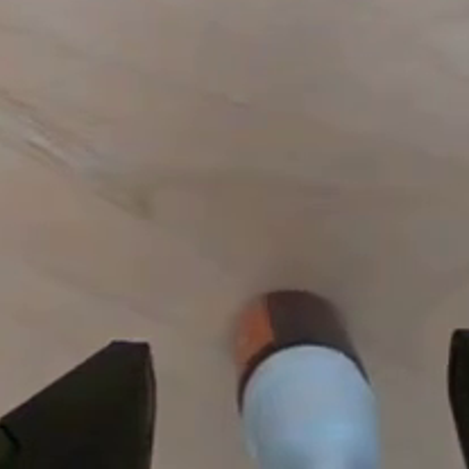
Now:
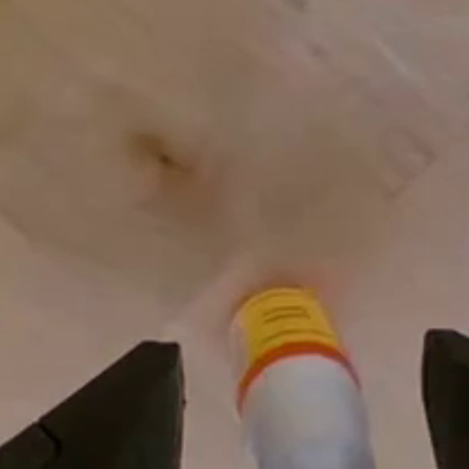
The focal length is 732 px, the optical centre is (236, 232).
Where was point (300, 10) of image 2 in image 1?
out of view
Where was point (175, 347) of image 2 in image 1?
on the gripper
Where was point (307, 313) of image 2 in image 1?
out of view
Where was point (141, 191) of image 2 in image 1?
out of view
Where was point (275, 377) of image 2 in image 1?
out of view
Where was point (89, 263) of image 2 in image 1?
out of view
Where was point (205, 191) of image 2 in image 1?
out of view
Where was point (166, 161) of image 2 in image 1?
out of view
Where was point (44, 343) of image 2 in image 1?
out of view
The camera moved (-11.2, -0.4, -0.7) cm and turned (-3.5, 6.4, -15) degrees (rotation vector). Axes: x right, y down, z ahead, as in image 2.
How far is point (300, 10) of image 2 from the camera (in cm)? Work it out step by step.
Same point in image 1: out of view, so can't triangulate
Estimated depth ≈ 11.3 cm
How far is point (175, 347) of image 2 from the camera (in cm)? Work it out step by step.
Same point in image 1: it moves with the camera, so can't triangulate
Estimated depth ≈ 9.8 cm
